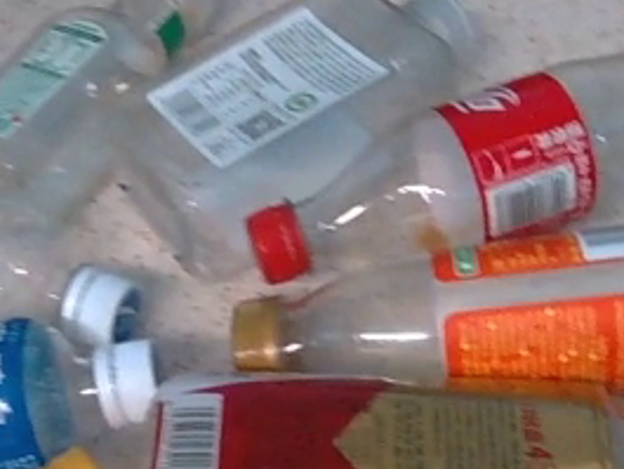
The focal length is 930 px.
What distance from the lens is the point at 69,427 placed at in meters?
0.311

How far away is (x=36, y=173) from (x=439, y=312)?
18.7 cm

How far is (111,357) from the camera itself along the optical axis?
32.0 centimetres

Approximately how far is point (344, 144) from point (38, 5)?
0.261 metres

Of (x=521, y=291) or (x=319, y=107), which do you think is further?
(x=319, y=107)

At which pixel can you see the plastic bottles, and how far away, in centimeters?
(370,463), 26.7 centimeters

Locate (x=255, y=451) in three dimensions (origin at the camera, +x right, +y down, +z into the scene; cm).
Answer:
(-1.7, 6.5, 27.2)

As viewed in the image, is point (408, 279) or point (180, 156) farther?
point (180, 156)

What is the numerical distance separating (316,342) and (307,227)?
5.3 cm

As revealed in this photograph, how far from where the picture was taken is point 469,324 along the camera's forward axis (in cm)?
30.9

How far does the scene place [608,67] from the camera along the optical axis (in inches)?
14.78

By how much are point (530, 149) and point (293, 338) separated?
0.110 m

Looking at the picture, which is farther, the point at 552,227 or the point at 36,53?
the point at 36,53

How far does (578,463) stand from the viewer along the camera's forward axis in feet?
0.867

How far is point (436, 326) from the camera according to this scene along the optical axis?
0.311m

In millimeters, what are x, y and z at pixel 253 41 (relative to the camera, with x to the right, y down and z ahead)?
(-27, -84, 418)

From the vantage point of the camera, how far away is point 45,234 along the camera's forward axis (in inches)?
15.04

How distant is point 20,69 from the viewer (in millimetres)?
413
